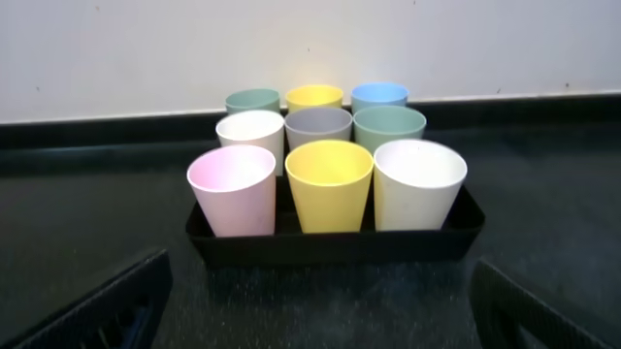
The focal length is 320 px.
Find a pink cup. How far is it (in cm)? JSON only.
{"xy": [231, 177], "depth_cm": 29.0}
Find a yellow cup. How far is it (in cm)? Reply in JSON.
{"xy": [328, 165], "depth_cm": 30.5}
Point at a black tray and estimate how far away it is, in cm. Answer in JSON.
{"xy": [292, 247], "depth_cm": 27.0}
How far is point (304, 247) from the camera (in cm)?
27.0
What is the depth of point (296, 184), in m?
0.25
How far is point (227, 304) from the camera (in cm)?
25.9
